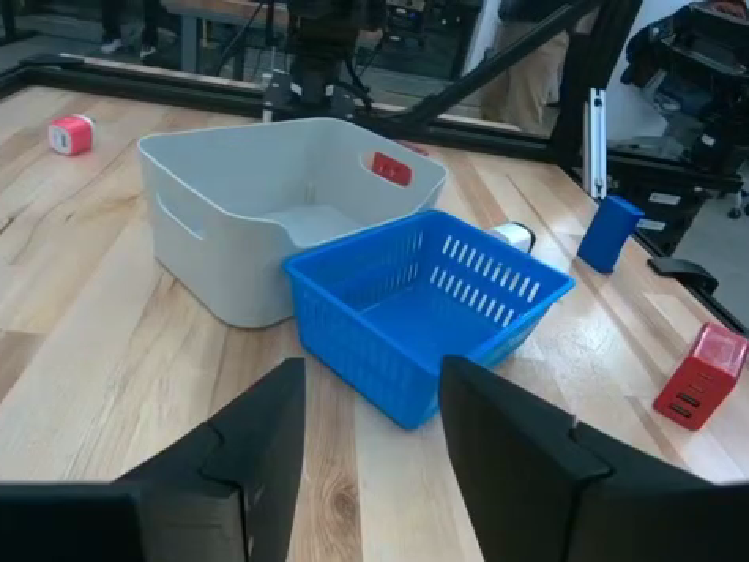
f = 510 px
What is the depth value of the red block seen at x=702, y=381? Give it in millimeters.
~296 millimeters

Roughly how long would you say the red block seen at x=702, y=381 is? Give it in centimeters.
~6.5 centimeters

